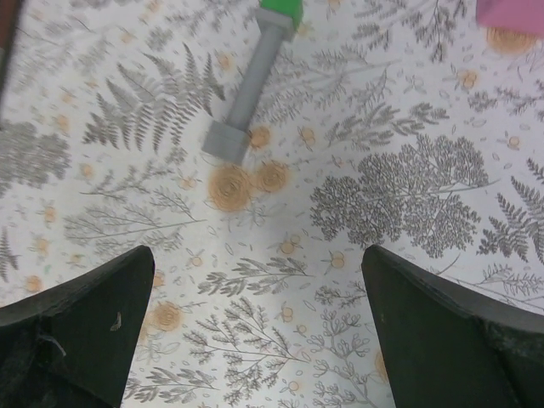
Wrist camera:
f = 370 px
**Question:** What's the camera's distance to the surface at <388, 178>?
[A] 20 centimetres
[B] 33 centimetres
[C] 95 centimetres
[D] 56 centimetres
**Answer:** [B]

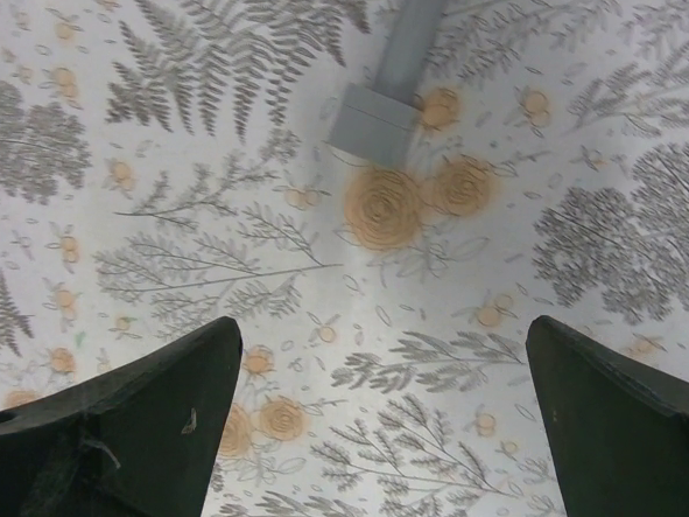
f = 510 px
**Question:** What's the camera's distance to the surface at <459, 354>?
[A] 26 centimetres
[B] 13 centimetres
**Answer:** [A]

